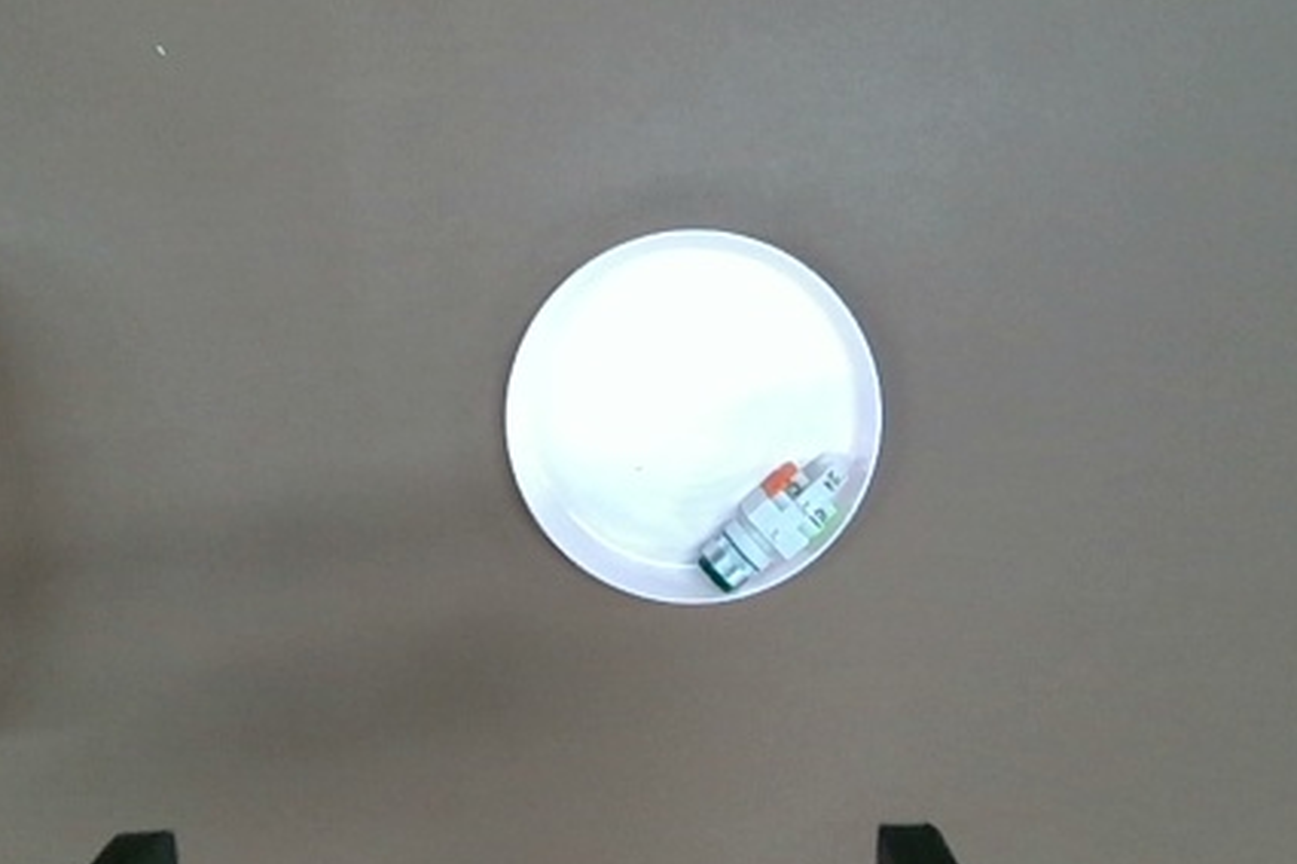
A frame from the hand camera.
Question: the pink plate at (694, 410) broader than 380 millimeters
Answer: no

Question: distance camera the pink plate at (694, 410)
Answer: 23.3 inches

